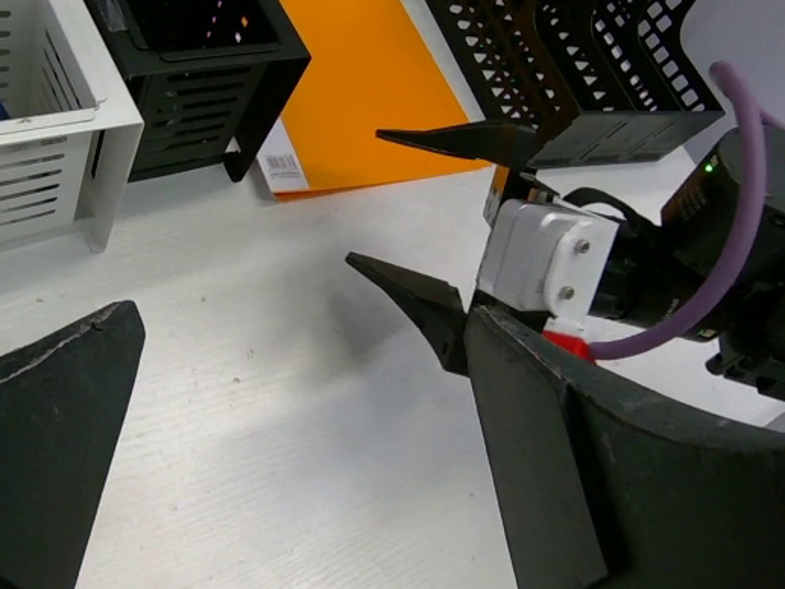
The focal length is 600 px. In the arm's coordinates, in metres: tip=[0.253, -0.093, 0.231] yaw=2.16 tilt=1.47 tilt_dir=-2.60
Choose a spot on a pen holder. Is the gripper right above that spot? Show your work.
Pen holder: at (210, 55)
Going straight down, the gripper lands at: (142, 481)
Gap right in the image ≈ -0.021 m, ignoring height (the point only appears right of the landing spot because of the viewpoint)
Gap up in the image ≈ 0.177 m
Image right, in the arm's axes = (cos(yaw), sin(yaw)) = (cos(2.16), sin(2.16)) = (-0.556, 0.831)
Image up, in the arm's axes = (-sin(yaw), cos(yaw)) = (-0.831, -0.556)
Move = gap right · image right + gap up · image up = -0.021 · (-0.556, 0.831) + 0.177 · (-0.831, -0.556) = (-0.135, -0.116) m
Goal = tip + move = (0.253, -0.093) + (-0.135, -0.116) = (0.118, -0.209) m
Distance to move = √((-0.135)² + (-0.116)²) = 0.178 m
Lined up (within 0.02 m)? 0.178 ≥ 0.02, so no
